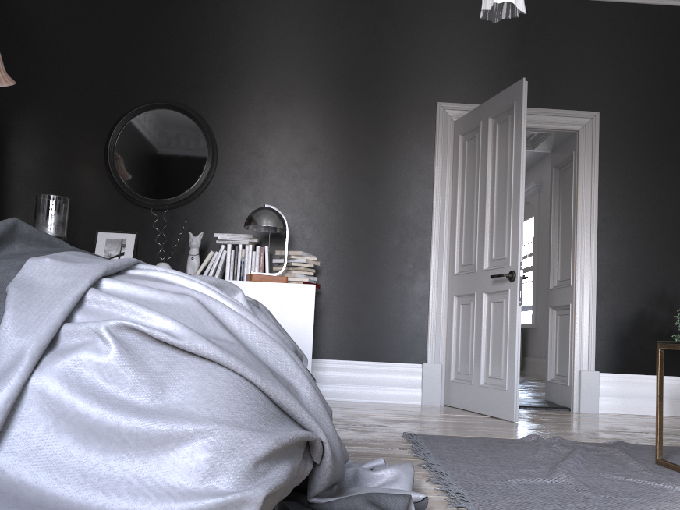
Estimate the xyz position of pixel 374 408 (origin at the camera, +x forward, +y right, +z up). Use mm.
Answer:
(5091, 257, -1137)

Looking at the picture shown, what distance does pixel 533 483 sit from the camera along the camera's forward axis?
8.31 ft

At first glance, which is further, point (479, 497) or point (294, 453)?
point (479, 497)

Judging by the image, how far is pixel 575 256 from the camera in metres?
5.82

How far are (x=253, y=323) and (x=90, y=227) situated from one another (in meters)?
4.16

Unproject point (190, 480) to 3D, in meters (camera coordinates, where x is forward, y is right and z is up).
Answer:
(1.50, -0.33, -0.49)

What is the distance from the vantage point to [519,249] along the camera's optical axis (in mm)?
4722

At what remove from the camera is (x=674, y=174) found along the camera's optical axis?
5902 mm

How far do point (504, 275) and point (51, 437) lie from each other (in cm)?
369

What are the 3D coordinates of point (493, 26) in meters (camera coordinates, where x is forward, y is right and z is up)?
(6.00, 1.31, 1.95)

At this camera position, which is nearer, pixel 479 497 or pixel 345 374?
pixel 479 497

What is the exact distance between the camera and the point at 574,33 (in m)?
6.02

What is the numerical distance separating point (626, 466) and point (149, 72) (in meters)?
4.73

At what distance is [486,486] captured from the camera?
2.43m

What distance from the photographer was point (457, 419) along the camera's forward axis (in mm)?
4651

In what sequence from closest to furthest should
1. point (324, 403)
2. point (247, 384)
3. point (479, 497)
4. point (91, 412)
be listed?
point (91, 412), point (247, 384), point (324, 403), point (479, 497)

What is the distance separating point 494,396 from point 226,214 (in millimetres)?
2583

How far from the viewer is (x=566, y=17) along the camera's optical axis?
6.03 metres

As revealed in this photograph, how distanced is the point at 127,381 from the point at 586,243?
4.95 metres

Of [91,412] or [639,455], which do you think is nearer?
[91,412]

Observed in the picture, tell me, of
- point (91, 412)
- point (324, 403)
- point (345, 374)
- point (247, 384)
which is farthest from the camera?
point (345, 374)

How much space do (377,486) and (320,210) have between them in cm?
376

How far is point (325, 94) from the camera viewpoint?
588 centimetres
